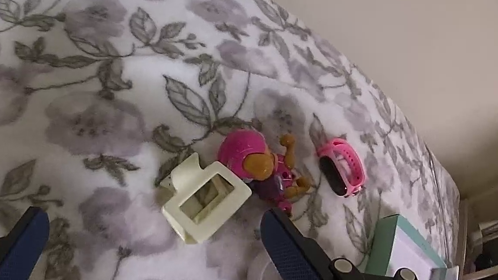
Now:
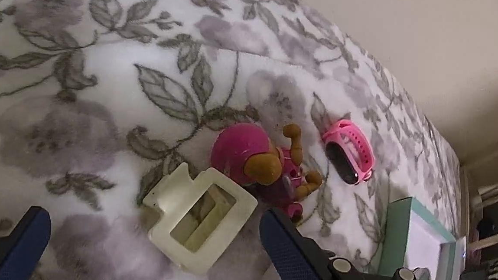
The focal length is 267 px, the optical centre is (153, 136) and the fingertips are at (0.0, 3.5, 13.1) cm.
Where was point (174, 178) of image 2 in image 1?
[185, 165]
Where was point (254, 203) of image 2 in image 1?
[249, 192]
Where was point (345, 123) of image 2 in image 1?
[339, 142]
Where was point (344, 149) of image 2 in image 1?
[335, 163]
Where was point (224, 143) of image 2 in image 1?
[229, 143]
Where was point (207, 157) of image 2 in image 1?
[215, 154]
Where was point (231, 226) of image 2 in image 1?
[227, 208]
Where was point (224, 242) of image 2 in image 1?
[220, 220]
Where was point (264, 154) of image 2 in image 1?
[260, 154]
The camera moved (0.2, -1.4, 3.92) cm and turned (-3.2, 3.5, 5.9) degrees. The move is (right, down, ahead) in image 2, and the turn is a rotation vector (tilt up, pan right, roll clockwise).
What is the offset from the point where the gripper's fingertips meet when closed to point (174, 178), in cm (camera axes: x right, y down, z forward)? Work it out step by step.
In image 1: (185, 165)
Lens distortion: small
Without the rotation = (185, 165) rotated by (3.2, -3.5, -5.9) degrees = (170, 147)
Shift in y = 147 - 178 = -31 px
Pixels from centre = 147 - 136 = 11 px
Depth = (focal length · move down - pixels from centre · move ahead) / shift = (267 · (-1.4) - 11 · 3.92) / (-31) = (-373.8 - 43.12) / (-31) = -416.92 / (-31) = 13.4 cm
Right of the camera = (x - centre x) · depth / focal length = (174 - 153) · 13.4 / 267 = 1.1 cm
Down from the camera = (y - centre y) · depth / focal length = (178 - 136) · 13.4 / 267 = 2.1 cm
Offset = (right, down, depth) - fingertips = (1.1, 2.1, 13.4) - (0.0, 3.5, 13.1) = (1.1, -1.4, 0.3) cm
Would closing now pinch that exact spot? maybe
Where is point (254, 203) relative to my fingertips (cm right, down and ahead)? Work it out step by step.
In image 1: (249, 192)
Lens distortion: small
Without the rotation = (249, 192) rotated by (3.2, -3.5, -5.9) degrees = (235, 167)
Shift in y = 167 - 203 = -36 px
Pixels from centre = 167 - 136 = 31 px
Depth = (focal length · move down - pixels from centre · move ahead) / shift = (267 · (-1.4) - 31 · 3.92) / (-36) = (-373.8 - 121.52) / (-36) = -495.32 / (-36) = 13.8 cm
Right of the camera ≈ 5.6 cm
Down from the camera ≈ 3.8 cm
Offset = (right, down, depth) - fingertips = (5.6, 3.8, 13.8) - (0.0, 3.5, 13.1) = (5.6, 0.3, 0.7) cm
Would closing now pinch that exact spot? no
